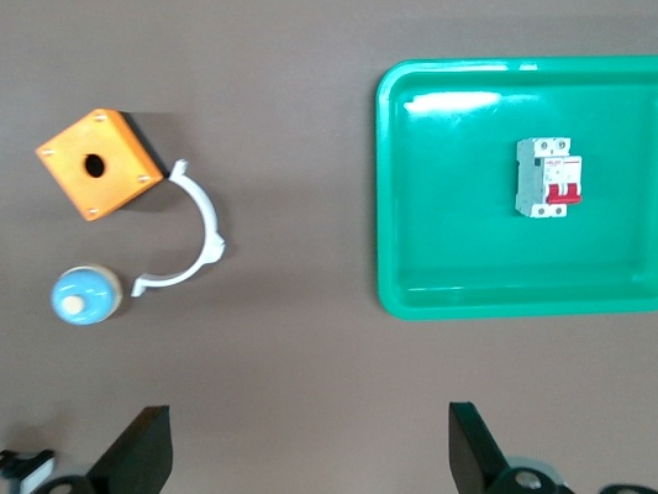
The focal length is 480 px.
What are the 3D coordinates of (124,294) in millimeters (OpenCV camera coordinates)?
(-224, 52, 527)

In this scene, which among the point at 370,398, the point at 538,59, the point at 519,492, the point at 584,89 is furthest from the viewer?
the point at 370,398

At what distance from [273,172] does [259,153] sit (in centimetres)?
2.3

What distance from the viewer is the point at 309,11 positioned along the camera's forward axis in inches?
18.22

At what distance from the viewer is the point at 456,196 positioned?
507 mm

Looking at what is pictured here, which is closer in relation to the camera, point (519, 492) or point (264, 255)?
point (519, 492)

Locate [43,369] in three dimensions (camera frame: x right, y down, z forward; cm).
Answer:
(-32.3, 13.9, 54.7)

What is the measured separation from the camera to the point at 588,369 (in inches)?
21.83

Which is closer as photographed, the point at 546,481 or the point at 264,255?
the point at 546,481

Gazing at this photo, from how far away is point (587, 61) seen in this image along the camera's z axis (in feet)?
1.484

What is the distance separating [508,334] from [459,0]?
1.184ft

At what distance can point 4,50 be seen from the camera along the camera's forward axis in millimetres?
469

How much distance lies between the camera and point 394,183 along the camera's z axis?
1.645 feet

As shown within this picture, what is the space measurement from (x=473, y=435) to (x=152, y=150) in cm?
45.2

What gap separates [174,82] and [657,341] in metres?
0.610

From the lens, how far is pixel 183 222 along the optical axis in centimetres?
51.0

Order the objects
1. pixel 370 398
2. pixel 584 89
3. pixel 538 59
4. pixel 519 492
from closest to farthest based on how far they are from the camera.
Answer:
pixel 519 492, pixel 538 59, pixel 584 89, pixel 370 398

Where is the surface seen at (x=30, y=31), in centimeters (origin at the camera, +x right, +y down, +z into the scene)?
(-29.1, -21.0, 46.5)

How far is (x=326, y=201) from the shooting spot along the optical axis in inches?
19.94

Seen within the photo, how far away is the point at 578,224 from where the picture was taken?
20.23 inches

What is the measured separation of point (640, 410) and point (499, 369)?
18.7 centimetres

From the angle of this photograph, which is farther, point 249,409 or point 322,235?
point 249,409

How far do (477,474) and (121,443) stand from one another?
0.091 m
